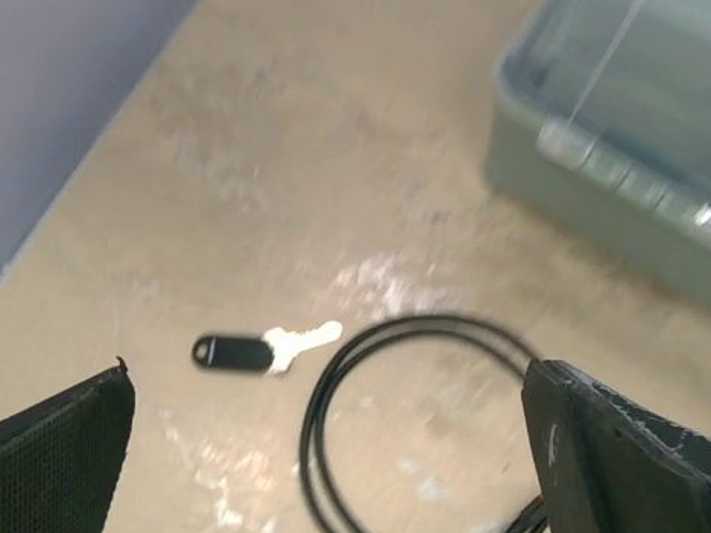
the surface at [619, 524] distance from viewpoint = 95 mm
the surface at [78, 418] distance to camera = 111 mm
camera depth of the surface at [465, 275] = 414 mm
